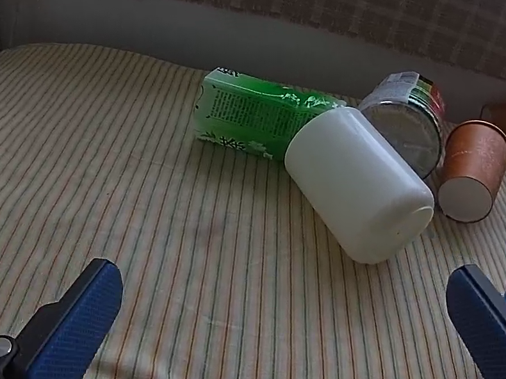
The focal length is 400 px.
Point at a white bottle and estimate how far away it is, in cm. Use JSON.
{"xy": [369, 198], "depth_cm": 23.9}
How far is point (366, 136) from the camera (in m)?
0.27
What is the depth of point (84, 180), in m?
0.26
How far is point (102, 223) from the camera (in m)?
0.24
